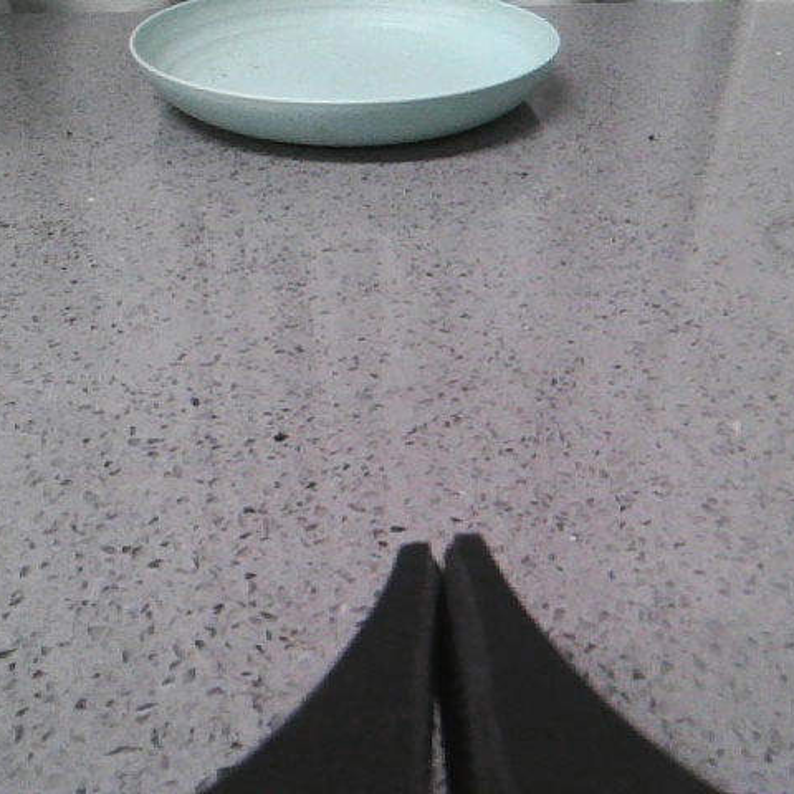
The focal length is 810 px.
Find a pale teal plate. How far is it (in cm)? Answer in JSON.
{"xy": [326, 73], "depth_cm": 41.4}
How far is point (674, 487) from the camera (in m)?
0.193
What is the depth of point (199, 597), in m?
0.166
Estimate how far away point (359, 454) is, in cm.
20.0
